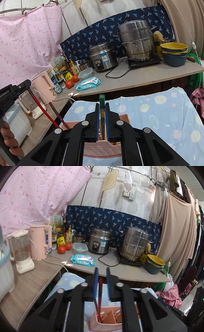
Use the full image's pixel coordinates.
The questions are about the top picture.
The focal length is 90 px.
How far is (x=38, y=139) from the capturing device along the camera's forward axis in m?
0.300

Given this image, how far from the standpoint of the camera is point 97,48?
749 millimetres

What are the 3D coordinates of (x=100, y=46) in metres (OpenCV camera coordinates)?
(-0.013, -0.326, 0.739)

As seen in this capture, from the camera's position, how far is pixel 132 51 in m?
0.617

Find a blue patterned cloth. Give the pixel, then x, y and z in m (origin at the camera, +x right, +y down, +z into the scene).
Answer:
(165,116), at (0.251, 0.131, 0.260)

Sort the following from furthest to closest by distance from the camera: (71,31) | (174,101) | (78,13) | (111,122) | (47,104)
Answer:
(71,31) → (78,13) → (47,104) → (174,101) → (111,122)

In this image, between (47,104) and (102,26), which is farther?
(102,26)

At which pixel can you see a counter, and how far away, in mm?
[144, 77], 520 mm

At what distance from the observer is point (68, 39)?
102.3 centimetres

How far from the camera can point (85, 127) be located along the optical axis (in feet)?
0.224

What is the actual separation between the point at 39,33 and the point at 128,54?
1.043 m

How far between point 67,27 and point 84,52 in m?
0.501

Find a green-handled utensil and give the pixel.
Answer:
(102,102)

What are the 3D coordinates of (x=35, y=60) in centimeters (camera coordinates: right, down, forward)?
(-70.7, -24.5, 71.7)

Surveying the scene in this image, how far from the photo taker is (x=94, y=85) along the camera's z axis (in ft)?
2.103

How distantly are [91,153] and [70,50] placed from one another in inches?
47.73

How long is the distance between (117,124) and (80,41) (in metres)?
1.141

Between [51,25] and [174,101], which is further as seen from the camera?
[51,25]

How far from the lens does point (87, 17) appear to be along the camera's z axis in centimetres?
91.2

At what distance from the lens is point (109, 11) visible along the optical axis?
82.1 centimetres
